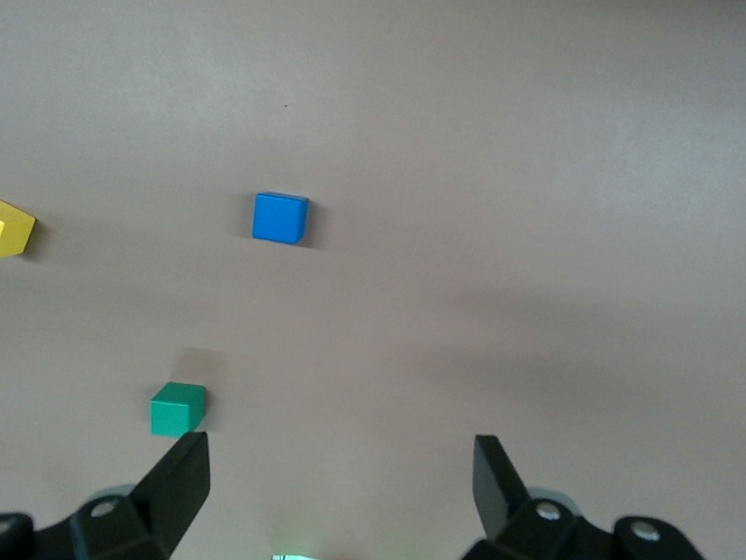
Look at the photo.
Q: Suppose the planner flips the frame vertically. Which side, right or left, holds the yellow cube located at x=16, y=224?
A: Left.
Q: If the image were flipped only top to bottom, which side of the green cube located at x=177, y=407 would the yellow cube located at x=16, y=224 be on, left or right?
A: Left.
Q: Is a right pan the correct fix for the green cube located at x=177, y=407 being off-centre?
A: No.
